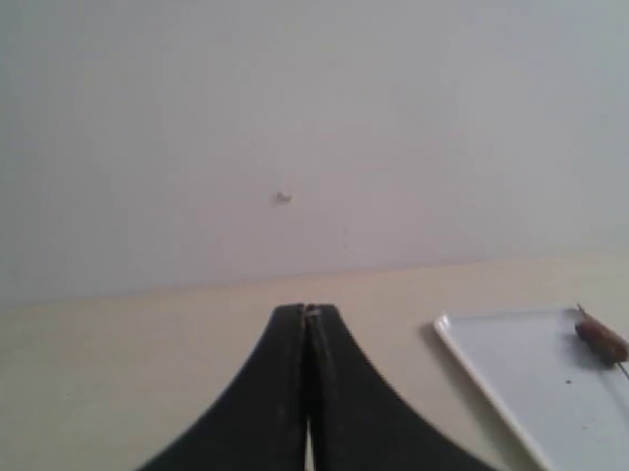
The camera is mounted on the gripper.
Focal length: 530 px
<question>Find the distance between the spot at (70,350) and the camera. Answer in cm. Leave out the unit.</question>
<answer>57.2</answer>
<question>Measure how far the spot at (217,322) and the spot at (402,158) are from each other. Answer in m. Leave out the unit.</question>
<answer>0.317</answer>
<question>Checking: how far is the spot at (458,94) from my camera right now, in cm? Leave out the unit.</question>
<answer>69.3</answer>
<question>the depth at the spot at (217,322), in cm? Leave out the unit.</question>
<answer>62.8</answer>
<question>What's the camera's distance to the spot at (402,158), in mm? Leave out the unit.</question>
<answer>710</answer>
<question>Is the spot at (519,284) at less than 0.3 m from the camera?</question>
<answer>No.</answer>
